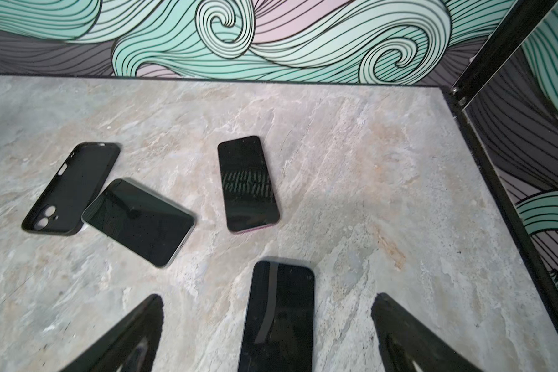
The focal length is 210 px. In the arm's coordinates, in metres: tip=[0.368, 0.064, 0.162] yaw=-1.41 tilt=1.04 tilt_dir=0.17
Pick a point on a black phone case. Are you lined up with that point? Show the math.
Black phone case: at (74, 187)
Where the gripper would land if lowered vertically: (266, 320)
Offset right in the picture ~ -0.290 m
Offset up in the picture ~ 0.167 m
Picture right, in the arm's axes = (cos(yaw), sin(yaw)) = (cos(-1.41), sin(-1.41)) = (0.160, -0.987)
Picture up, in the arm's axes = (-sin(yaw), cos(yaw)) = (0.987, 0.160)
Move = offset right * picture right + offset up * picture up = -0.290 * (0.160, -0.987) + 0.167 * (0.987, 0.160) = (0.118, 0.313) m
Target = tip + move = (0.368, 0.064) + (0.118, 0.313) = (0.486, 0.377) m
Distance to move = sqrt(0.118**2 + 0.313**2) = 0.335 m
Lined up (within 0.02 m)? 0.335 >= 0.02, so no
